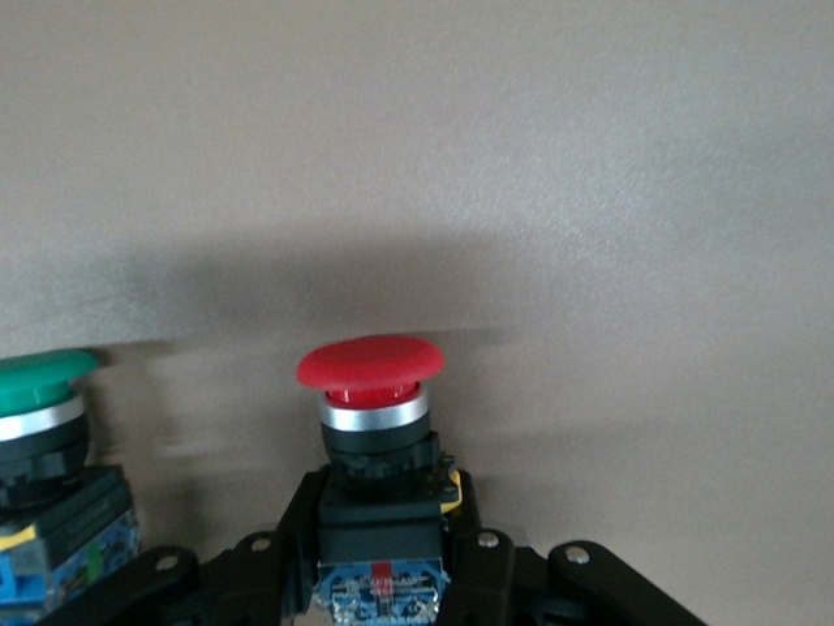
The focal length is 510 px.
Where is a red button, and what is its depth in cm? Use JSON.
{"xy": [378, 371], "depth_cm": 13.1}
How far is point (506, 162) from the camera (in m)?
0.155
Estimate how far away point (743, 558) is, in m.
0.166
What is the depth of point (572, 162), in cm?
15.4
